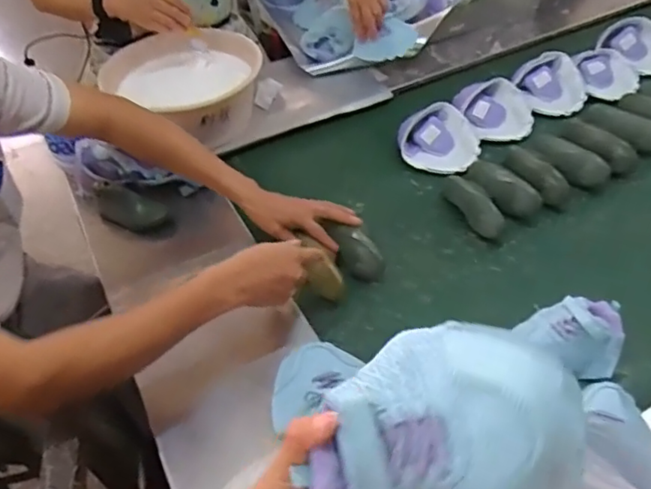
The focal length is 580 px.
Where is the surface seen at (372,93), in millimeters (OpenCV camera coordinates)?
(101, -326, 1241)

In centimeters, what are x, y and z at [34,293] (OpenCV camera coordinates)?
(-48.1, 8.1, 95.0)

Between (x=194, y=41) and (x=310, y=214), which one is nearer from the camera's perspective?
(x=310, y=214)

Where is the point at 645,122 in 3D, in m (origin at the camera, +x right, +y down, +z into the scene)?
(0.580, -0.221, 1.043)

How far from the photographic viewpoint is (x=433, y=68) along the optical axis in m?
1.29

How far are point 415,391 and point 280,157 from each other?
0.88 m

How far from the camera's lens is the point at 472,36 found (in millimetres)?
1359

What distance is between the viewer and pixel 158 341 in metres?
0.68

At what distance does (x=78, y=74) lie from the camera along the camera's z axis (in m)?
1.32

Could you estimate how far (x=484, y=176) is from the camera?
1016 mm

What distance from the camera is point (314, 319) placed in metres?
0.86

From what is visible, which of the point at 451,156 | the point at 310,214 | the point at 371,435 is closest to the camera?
the point at 371,435

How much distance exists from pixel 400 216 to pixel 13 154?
2.01 m

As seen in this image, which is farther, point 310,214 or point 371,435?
point 310,214

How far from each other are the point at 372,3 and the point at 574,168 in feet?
1.79

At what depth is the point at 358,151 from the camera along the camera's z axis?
3.758ft

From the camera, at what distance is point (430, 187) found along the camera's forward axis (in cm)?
105.1

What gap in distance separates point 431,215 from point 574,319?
326 mm

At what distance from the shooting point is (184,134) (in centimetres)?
90.1

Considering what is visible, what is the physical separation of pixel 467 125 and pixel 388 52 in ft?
0.89

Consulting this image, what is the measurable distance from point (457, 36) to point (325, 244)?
2.378 ft

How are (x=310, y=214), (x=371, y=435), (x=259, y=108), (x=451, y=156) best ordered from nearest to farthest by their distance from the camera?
(x=371, y=435)
(x=310, y=214)
(x=451, y=156)
(x=259, y=108)

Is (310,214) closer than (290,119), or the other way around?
(310,214)
